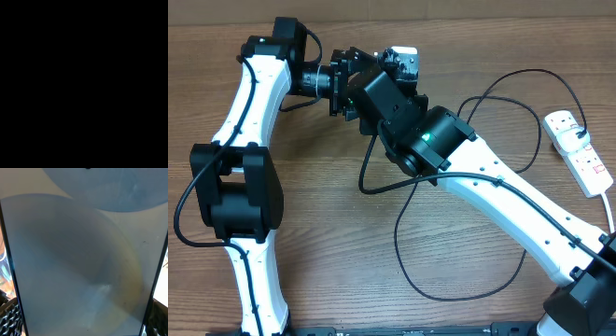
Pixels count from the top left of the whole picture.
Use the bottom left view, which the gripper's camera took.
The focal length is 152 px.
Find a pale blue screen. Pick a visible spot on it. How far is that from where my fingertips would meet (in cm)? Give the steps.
Where the fingertips would meet: at (77, 306), depth: about 9.5 cm
Pale blue screen: at (83, 252), depth: about 7.4 cm
Ahead = object depth - fingertip depth = 7.4 - 9.5 = -2.1 cm
Right of the fingertips: about 0.3 cm
Down from the fingertips: about -3.4 cm
Total distance = sqrt(ahead^2 + right^2 + down^2) = sqrt((-2.1)^2 + 0.3^2 + (-3.4)^2) = 4.0 cm
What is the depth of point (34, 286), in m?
0.082
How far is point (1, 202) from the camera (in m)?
0.065
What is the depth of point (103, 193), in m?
0.063
